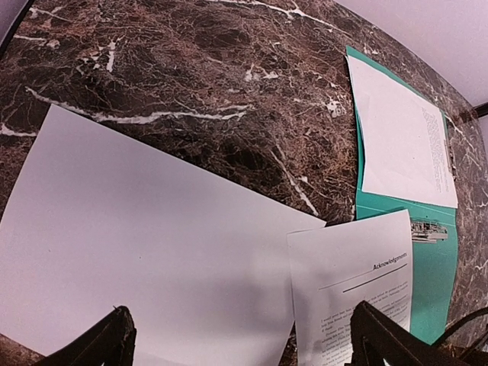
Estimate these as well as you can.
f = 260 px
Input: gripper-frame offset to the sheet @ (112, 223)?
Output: 10.7 cm left, 2.3 cm down and 10.6 cm forward
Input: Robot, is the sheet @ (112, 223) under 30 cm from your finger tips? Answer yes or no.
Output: Yes
